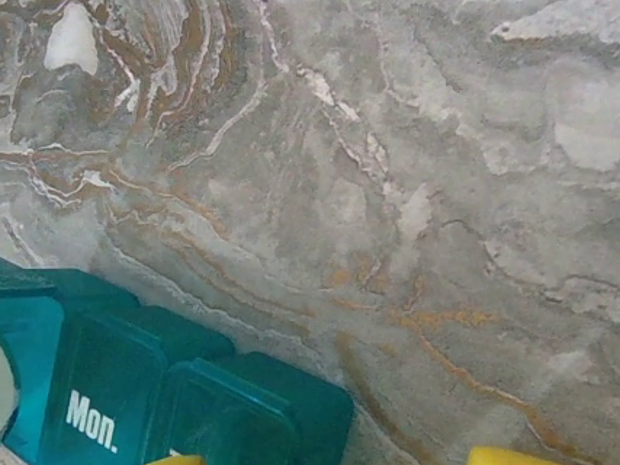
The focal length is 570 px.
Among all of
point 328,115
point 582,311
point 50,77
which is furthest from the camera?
point 50,77

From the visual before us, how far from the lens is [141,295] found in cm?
13.5

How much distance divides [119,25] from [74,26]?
0.02 meters

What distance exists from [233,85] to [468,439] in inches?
3.34

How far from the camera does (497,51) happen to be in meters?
0.10

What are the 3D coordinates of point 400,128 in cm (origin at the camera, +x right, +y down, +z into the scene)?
(1.6, -1.9, 10.3)

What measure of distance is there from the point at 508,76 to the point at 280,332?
64 millimetres

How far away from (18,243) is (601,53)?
0.15 meters

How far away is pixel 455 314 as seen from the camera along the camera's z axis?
96mm

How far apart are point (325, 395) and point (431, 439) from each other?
0.066 ft

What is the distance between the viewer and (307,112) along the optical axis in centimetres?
11.4

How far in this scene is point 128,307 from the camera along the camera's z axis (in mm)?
126

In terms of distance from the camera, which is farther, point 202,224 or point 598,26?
point 202,224

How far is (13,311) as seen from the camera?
0.390 ft

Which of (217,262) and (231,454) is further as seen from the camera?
(217,262)

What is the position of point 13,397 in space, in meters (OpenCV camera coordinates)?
(-0.058, 0.033, 0.111)

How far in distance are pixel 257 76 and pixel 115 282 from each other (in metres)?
0.06

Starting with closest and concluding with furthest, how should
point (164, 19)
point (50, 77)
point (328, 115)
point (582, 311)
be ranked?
point (582, 311), point (328, 115), point (164, 19), point (50, 77)

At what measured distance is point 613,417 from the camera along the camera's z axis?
0.08m

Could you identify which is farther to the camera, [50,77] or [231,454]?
[50,77]

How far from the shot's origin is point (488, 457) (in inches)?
3.26

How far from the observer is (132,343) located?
0.10m

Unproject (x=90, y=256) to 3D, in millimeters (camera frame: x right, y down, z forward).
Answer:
(-55, 6, 145)
